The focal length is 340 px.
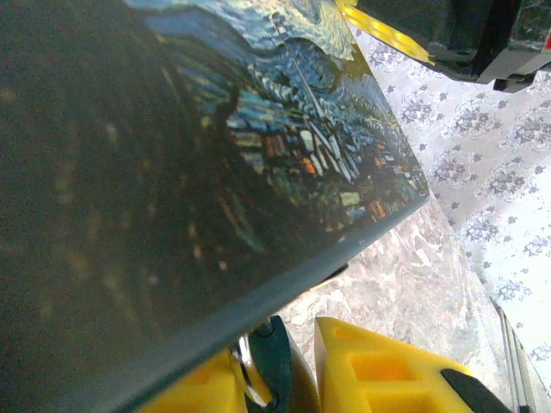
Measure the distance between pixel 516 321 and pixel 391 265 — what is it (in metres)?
0.47

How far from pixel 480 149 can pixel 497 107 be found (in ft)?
0.22

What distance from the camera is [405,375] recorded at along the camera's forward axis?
0.06 metres

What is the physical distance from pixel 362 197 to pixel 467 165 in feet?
1.90

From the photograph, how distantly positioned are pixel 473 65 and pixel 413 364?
0.12 meters

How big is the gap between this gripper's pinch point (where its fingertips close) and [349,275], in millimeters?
122

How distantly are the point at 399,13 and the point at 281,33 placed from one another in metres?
0.07

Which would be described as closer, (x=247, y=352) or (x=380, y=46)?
(x=247, y=352)

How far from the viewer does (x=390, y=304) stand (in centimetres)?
23.7

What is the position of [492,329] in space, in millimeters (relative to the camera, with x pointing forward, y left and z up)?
(451, -287, -166)

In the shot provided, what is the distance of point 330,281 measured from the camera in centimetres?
18.7

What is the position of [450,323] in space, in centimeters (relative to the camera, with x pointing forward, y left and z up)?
(32.4, -16.5, -11.2)

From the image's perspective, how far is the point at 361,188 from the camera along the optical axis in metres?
0.07

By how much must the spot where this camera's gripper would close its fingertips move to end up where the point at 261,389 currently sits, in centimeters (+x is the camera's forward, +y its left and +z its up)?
(-2.1, 0.5, -0.4)

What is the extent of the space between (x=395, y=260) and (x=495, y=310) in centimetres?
37.7

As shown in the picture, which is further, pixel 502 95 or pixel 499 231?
pixel 499 231

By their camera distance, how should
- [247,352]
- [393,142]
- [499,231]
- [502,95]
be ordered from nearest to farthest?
[247,352]
[393,142]
[502,95]
[499,231]

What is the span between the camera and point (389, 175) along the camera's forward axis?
8.9cm

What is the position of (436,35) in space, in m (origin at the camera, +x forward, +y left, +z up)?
(0.116, -0.054, 0.059)

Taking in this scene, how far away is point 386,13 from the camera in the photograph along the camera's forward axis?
0.12 meters

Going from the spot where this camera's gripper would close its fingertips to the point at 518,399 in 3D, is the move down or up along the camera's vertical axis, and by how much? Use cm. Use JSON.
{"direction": "down", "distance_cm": 19.6}

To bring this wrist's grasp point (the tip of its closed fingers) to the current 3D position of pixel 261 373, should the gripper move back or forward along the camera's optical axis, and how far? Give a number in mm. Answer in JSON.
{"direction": "back", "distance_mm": 19}

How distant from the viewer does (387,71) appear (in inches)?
23.31

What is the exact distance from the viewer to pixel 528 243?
1.788ft

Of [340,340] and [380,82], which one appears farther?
[380,82]

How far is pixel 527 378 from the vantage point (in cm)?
49.0

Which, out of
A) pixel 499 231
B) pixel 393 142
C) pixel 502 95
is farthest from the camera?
pixel 499 231
